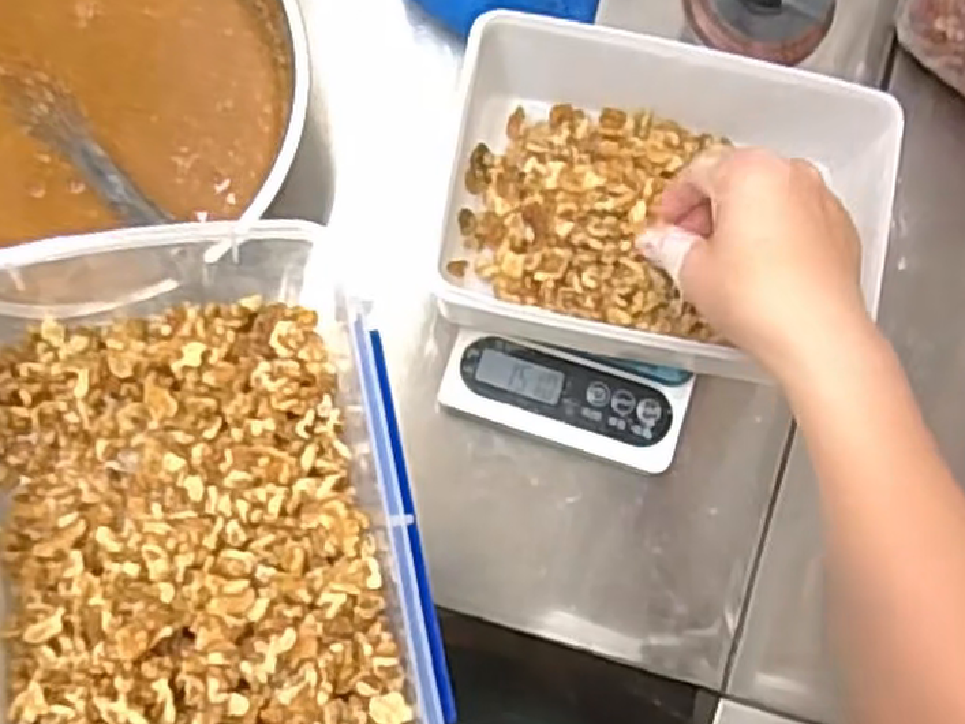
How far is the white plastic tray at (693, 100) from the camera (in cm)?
52.5
